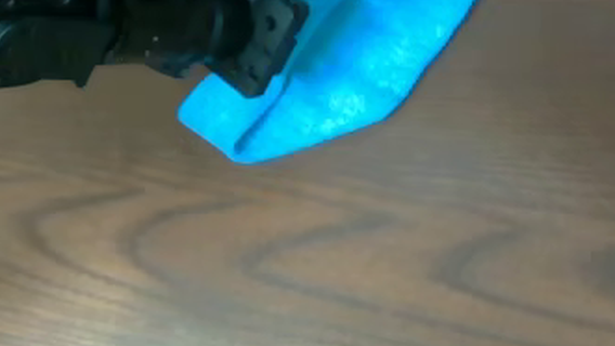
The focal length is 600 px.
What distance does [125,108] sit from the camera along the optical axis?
49.8 cm

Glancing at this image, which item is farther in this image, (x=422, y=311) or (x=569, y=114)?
(x=569, y=114)

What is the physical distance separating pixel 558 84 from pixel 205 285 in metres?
0.288

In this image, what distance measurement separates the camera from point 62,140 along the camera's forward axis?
49.9cm

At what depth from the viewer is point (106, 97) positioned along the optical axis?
505 millimetres

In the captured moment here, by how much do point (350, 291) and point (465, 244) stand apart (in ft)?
0.272

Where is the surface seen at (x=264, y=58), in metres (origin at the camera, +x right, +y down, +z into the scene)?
(-0.028, -0.070, 0.375)

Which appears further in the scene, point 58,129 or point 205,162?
point 58,129

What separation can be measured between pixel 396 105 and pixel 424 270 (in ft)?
0.401

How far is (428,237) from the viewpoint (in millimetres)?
426

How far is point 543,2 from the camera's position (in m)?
0.468

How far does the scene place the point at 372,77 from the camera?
18.31 inches

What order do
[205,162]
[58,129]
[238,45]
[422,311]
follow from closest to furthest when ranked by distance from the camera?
[238,45] → [422,311] → [205,162] → [58,129]

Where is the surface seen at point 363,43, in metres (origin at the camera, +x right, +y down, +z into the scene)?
(0.041, -0.099, 0.475)

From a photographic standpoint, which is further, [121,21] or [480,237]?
[480,237]

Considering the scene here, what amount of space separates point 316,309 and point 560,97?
22.3 cm

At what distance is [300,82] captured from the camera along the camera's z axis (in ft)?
1.546

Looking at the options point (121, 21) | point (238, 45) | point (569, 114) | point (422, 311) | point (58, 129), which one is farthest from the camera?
point (58, 129)

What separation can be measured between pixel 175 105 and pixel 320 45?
127 millimetres

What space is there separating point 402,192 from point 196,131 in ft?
0.552

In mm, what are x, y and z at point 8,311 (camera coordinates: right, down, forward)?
(-242, 112, 457)

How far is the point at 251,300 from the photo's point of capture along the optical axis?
0.430 m

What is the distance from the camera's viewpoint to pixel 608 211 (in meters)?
0.414
